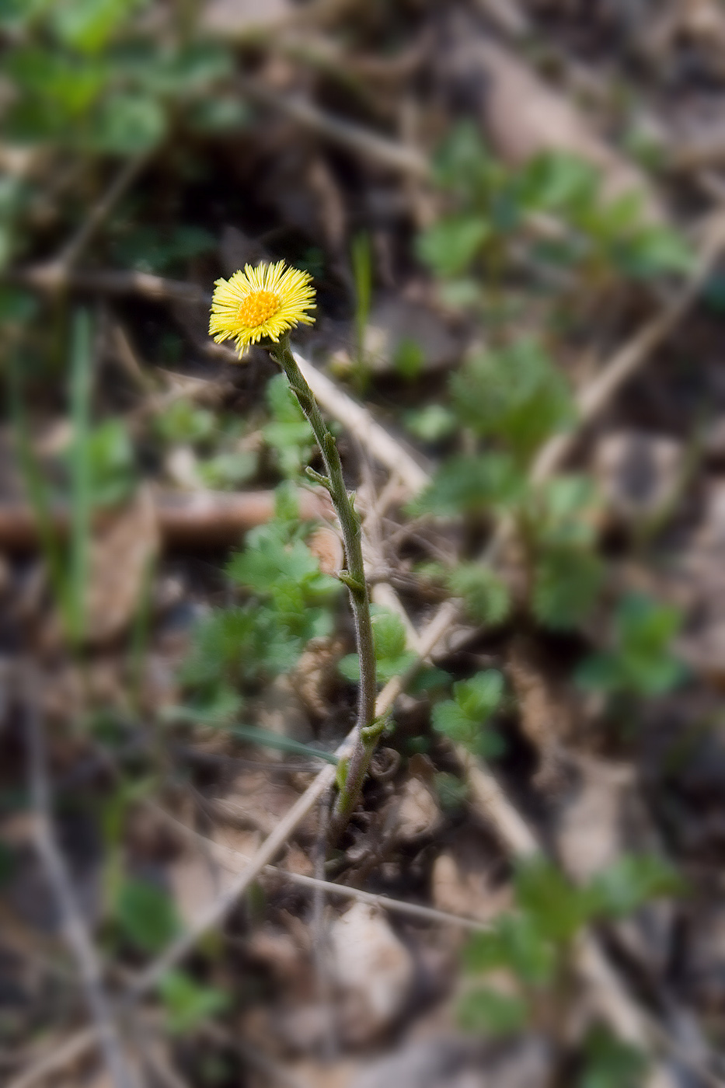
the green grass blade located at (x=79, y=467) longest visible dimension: 9.1 centimetres
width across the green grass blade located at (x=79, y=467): 0.5 centimetres
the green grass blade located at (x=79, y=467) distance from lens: 39.1 centimetres
